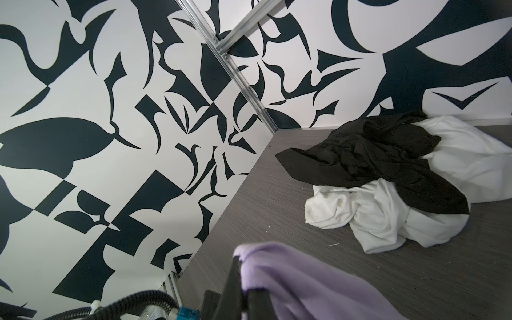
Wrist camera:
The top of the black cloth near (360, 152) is 4.3 in above the tabletop.
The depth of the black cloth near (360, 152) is 15.0 in.
